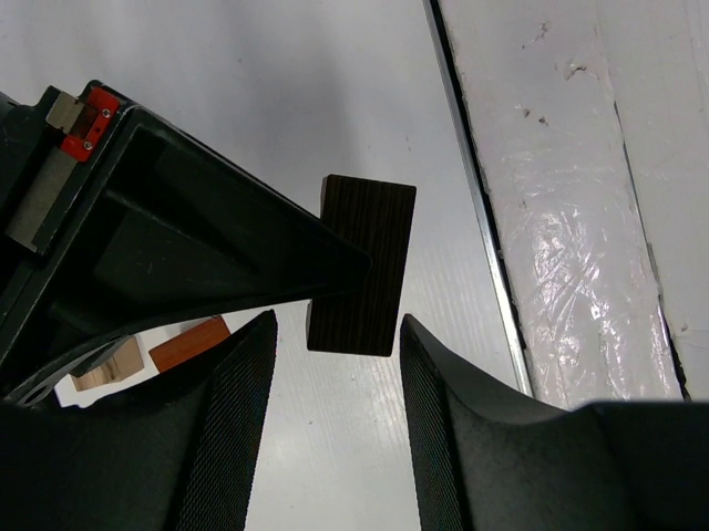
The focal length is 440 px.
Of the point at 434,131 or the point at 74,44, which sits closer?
the point at 434,131

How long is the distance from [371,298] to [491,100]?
20.5 cm

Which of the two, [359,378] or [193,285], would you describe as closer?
[193,285]

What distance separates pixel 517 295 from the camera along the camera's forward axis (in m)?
0.30

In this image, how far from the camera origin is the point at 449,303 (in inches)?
12.52

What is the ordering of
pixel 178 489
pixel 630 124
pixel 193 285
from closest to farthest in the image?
pixel 178 489
pixel 193 285
pixel 630 124

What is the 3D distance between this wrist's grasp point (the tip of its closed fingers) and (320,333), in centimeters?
0.7

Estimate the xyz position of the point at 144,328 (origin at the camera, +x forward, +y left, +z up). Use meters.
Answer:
(0.133, 0.064, -0.019)

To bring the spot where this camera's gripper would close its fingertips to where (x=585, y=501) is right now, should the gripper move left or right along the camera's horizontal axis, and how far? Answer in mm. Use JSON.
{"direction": "right", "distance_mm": 25}

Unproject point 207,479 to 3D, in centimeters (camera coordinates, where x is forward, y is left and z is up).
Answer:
(8.1, 2.7, -4.0)

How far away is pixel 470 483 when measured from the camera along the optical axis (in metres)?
0.06

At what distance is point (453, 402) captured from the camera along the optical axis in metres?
0.07

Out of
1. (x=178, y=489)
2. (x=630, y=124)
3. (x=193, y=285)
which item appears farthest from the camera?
(x=630, y=124)

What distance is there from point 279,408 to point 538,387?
20.1 centimetres

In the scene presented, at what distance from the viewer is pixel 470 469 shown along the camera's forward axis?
5.9 cm

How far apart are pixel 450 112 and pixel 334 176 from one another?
0.624 ft

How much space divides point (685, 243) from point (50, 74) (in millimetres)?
496

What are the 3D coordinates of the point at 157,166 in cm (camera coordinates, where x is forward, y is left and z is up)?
(12.7, 5.7, 3.0)

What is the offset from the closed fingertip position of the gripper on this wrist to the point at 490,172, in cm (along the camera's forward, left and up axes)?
(14.7, -10.0, 8.4)

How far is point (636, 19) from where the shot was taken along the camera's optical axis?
27.6cm

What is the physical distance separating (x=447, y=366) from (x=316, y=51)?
0.923 feet

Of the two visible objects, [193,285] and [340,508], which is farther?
[340,508]

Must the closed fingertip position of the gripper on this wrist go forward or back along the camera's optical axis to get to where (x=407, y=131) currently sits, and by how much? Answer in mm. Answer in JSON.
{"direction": "forward", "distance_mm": 156}

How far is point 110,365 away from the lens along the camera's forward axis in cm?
33.5

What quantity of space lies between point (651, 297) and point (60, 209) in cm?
33.3

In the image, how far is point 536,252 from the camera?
0.978ft

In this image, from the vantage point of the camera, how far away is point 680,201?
0.948 ft
